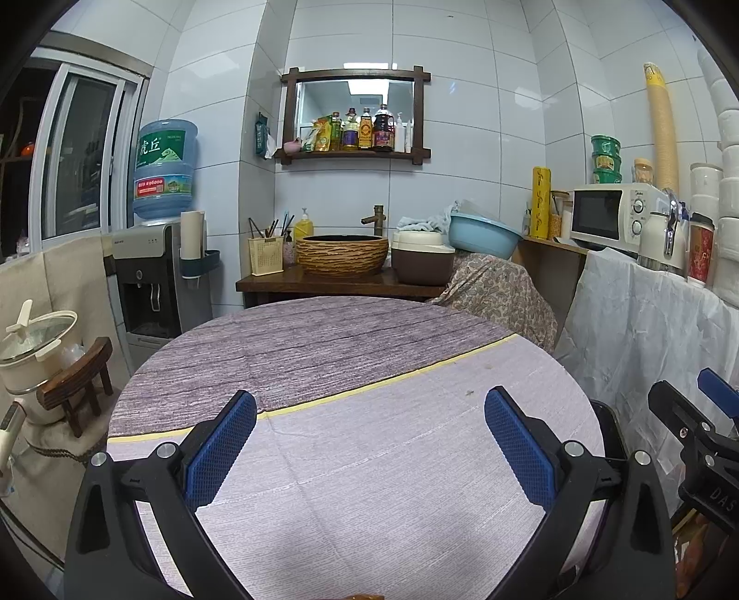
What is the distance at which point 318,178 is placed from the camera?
4.275 feet

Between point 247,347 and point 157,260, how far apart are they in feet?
2.000

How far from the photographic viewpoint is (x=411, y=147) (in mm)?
1197

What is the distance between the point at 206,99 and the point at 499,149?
1440 millimetres

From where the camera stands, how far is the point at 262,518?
0.185 meters

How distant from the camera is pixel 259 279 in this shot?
3.425 feet

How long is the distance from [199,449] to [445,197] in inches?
57.43

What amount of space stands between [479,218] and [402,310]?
21.99 inches

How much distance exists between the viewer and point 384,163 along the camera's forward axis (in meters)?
1.276

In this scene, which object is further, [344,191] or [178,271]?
[344,191]

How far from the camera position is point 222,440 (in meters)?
0.079

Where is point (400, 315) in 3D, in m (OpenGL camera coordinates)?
(0.071, -0.015, -0.686)

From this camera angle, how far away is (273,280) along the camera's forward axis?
1.033 m

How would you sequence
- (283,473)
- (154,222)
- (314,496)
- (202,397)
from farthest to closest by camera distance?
(154,222)
(202,397)
(283,473)
(314,496)

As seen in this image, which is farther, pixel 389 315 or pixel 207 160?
pixel 207 160

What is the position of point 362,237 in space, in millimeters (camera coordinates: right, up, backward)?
(-39, 328, -1258)

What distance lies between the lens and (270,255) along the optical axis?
112.4 cm

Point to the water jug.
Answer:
(164,169)

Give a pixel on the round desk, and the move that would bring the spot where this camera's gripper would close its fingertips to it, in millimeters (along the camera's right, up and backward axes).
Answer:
[351, 462], offset (-20, -124, -134)
